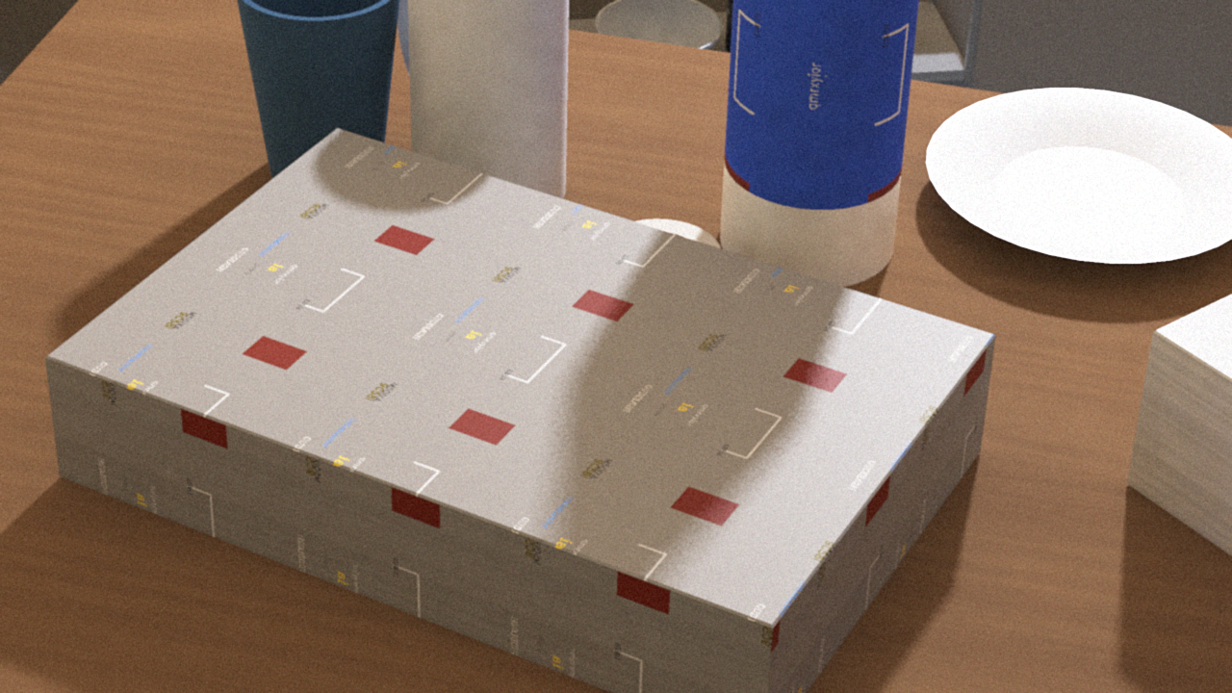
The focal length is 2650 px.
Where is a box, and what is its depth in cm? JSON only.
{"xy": [528, 420], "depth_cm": 95.4}
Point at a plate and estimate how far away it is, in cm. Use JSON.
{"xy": [1087, 174], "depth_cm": 120.6}
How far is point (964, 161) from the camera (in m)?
1.198
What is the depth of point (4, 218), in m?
1.160
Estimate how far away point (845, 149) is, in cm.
109.2
